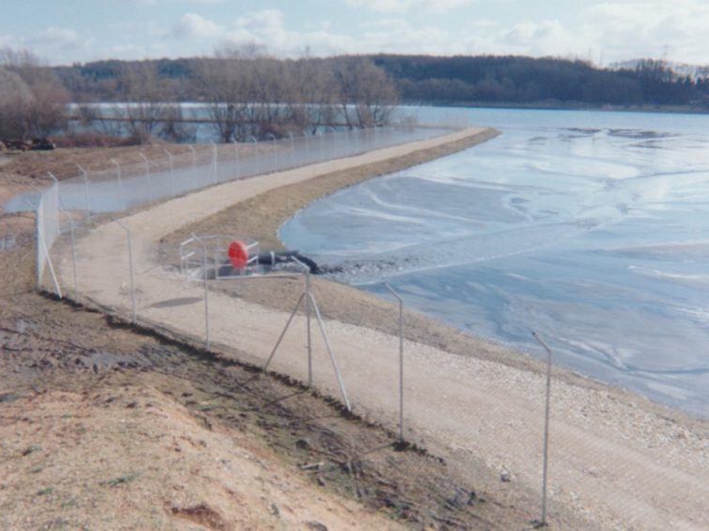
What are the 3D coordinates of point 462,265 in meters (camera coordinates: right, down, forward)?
(3.88, -0.02, 28.60)

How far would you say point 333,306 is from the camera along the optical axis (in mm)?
21380

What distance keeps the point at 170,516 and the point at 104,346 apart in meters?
9.23

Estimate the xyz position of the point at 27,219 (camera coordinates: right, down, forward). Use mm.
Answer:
(-14094, -1991, 34382)

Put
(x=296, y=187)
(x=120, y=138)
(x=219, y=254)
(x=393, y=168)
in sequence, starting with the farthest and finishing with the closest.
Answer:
(x=120, y=138) > (x=393, y=168) > (x=296, y=187) > (x=219, y=254)

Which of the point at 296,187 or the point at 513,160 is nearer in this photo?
the point at 296,187

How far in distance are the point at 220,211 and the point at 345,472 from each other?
2477 centimetres

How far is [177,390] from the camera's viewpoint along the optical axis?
14.4 metres

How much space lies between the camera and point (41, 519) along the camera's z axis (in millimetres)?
8156

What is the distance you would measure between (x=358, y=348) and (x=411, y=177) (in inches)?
1595

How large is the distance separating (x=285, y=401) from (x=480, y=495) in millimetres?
4326

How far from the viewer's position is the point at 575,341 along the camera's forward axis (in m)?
20.1

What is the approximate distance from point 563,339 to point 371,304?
5.29m

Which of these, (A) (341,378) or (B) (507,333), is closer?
(A) (341,378)

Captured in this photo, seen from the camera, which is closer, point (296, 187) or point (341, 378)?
point (341, 378)

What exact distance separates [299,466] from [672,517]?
5134mm

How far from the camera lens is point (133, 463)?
9.89m

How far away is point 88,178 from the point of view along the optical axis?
40.5 meters

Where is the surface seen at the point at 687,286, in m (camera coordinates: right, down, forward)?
(10.72, 0.68, 25.57)

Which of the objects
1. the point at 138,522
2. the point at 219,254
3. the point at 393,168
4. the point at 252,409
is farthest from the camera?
the point at 393,168

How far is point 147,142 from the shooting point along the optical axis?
254 ft

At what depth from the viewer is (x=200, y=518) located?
8426 millimetres

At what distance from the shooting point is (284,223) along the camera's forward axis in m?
37.2
